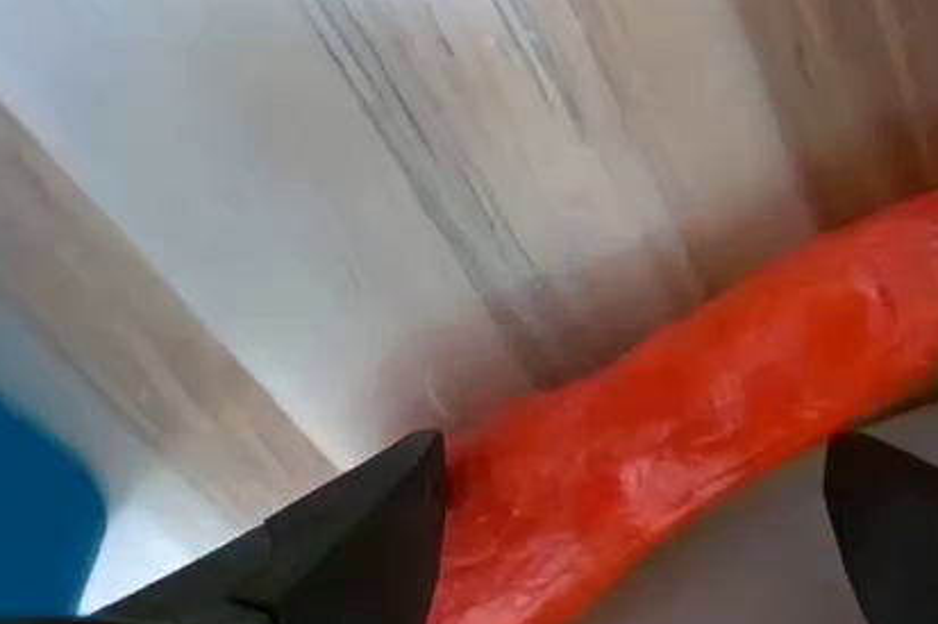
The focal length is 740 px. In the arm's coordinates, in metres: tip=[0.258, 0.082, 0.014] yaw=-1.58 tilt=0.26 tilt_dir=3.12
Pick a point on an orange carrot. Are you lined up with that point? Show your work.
Orange carrot: pixel (600, 461)
Spot straight below the gripper: (638, 469)
Offset right in the image ≈ -0.006 m
Offset up in the image ≈ 0.000 m
Image right, in the arm's axes = (cos(yaw), sin(yaw)) = (cos(-1.58), sin(-1.58)) = (-0.009, -1.000)
Image up, in the arm's axes = (-sin(yaw), cos(yaw)) = (1.000, -0.009)
Move = offset right × image right + offset up × image up = -0.006 × (-0.009, -1.000) + 0.000 × (1.000, -0.009) = (0.000, 0.006) m
Target = tip + move = (0.258, 0.082) + (0.000, 0.006) = (0.258, 0.088) m
Distance to move = √(0.000² + 0.006²) = 0.006 m
Lined up (within 0.02 m)? 0.006 < 0.02, so yes
